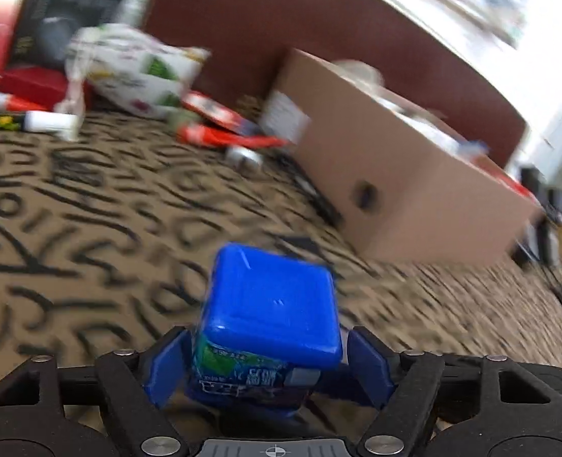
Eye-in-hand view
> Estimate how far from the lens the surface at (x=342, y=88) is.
0.361 m
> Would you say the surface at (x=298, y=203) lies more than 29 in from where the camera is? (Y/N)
N
